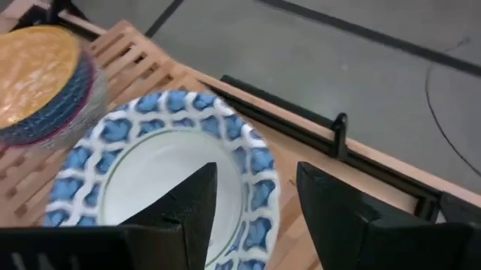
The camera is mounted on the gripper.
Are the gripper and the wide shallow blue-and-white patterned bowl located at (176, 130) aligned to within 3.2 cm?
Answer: nope
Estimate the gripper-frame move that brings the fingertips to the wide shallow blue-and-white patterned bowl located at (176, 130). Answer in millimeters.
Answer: left: 74, down: 23, forward: 126
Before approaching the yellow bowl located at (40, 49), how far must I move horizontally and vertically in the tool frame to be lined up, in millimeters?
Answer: left: 214, up: 50
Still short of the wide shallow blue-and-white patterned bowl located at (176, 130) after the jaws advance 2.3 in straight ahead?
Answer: yep
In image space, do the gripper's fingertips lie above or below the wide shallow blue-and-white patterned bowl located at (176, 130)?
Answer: below
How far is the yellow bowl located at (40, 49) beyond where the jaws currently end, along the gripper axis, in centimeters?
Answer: 16.4
